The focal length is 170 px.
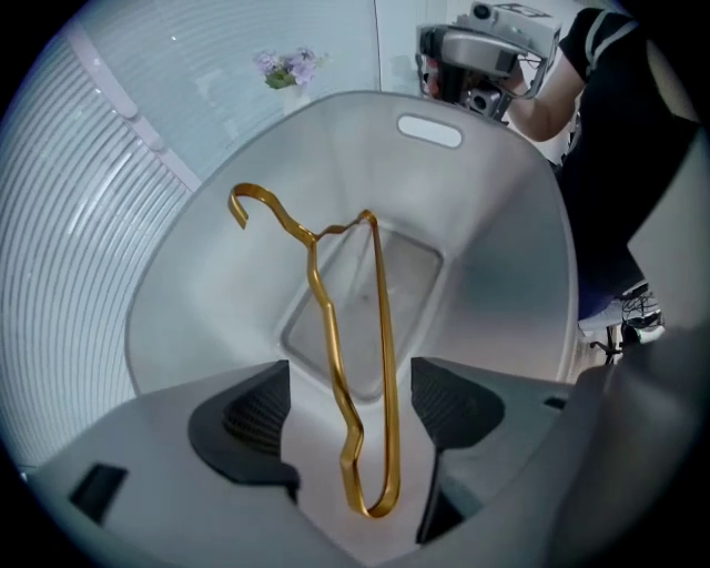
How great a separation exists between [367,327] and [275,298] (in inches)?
7.69

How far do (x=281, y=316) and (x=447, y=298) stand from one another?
1.075 ft

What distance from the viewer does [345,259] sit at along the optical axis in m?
0.350

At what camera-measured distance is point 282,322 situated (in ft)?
1.025

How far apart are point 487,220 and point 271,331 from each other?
0.475 m

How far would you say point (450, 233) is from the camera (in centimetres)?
32.3

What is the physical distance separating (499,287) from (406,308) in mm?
209

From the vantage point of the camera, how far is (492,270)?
0.301 meters

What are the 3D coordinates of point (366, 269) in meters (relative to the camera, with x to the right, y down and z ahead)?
(0.022, -0.027, 0.338)

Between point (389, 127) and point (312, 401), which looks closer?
point (389, 127)

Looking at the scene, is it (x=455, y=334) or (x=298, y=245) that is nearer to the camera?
(x=455, y=334)

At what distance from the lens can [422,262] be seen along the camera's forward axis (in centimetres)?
33.1

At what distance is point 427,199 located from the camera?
0.956 ft

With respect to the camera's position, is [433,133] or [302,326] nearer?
[433,133]

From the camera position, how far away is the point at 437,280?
0.315 meters

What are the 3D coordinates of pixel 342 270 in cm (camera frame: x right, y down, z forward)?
(-2.8, -2.5, 34.4)

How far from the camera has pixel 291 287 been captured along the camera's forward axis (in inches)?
13.01
